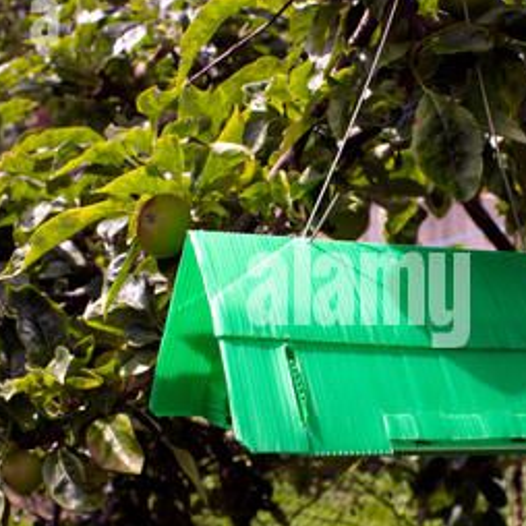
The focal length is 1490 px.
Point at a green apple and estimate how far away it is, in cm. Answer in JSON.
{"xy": [164, 224], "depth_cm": 92.0}
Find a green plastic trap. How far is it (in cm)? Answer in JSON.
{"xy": [421, 353], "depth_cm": 85.2}
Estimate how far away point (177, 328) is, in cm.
88.9
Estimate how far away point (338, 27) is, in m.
0.95
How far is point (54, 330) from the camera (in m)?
1.06
